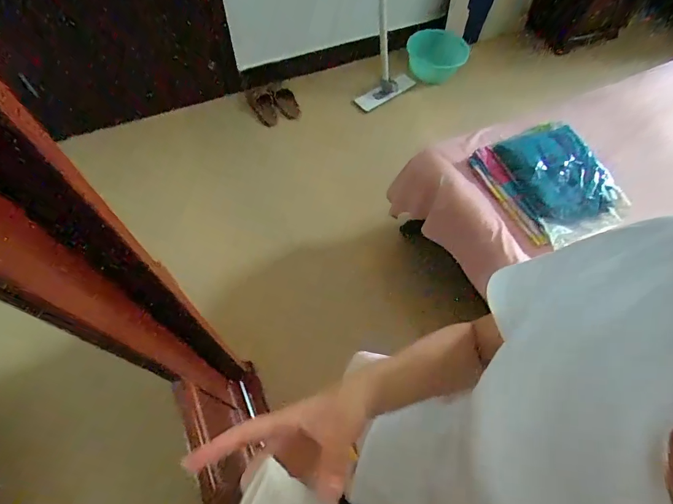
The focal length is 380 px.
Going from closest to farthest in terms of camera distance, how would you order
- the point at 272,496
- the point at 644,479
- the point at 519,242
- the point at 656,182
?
the point at 272,496 → the point at 644,479 → the point at 519,242 → the point at 656,182

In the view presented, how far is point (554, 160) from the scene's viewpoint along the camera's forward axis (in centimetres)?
105.2

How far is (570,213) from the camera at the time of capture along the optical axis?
1.01m

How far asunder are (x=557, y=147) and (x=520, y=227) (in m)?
0.27

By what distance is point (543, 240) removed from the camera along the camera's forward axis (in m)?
1.00

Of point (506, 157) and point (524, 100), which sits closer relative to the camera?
point (506, 157)

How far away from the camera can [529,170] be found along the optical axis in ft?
3.45

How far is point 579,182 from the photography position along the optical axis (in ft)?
3.40

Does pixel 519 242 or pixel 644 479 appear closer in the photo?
pixel 644 479

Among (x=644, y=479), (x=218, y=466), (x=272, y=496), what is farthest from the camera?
(x=644, y=479)

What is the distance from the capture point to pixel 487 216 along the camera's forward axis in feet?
3.34

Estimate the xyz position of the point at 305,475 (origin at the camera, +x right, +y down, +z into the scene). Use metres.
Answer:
(-0.022, 0.162, 0.278)

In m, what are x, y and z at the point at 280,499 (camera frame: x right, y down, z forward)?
(-0.036, 0.160, 0.247)

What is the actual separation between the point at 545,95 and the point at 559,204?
408mm

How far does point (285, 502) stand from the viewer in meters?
0.25

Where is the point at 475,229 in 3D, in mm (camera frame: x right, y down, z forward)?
(367, -61, 1011)

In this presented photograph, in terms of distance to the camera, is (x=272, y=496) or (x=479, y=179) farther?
(x=479, y=179)

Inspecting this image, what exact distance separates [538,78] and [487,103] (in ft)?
0.50

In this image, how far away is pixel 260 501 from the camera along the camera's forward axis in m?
0.24

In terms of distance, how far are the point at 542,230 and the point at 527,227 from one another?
0.04m

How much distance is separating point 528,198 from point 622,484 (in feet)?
2.28

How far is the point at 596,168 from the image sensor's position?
41.31 inches

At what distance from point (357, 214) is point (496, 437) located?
93.6 cm
